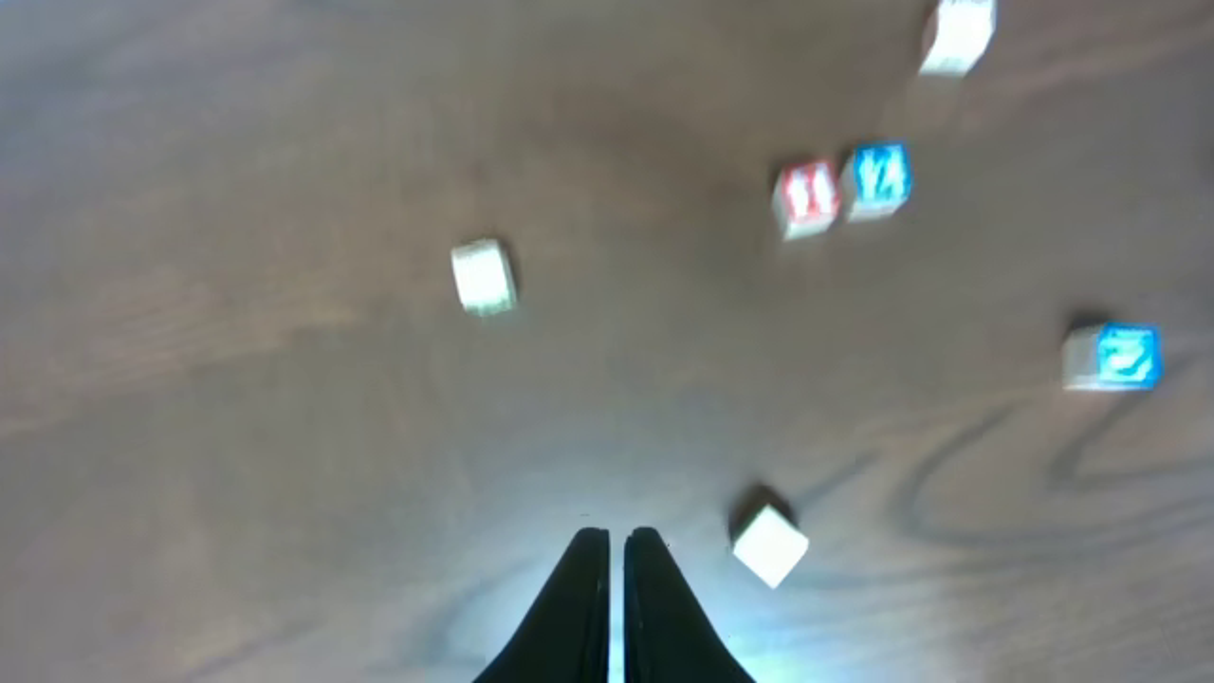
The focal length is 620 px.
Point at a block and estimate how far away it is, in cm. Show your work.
Pixel: (1110, 351)
Edges: (1112, 323), (1112, 389)
Size in the image = 389 - 323 = 66 px
True size ≈ 3.7 cm
Depth = focal length × true size / size in the image = 620 × 3.7 / 66 = 34.8 cm
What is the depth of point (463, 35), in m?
0.438
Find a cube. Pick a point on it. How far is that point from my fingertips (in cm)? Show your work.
Where the fingertips would meet: at (605, 560), depth ≈ 9.5 cm
Cube: at (478, 258), depth ≈ 38.1 cm
Ahead = object depth - fingertip depth = 38.1 - 9.5 = 28.6 cm
Right of the fingertips ≈ -8.1 cm
Down from the fingertips ≈ -8.5 cm
Total distance = √(ahead² + right² + down²) = √(28.6² + (-8.1)² + (-8.5)²) = 30.9 cm
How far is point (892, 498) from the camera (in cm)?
36.8
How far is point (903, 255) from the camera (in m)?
0.387
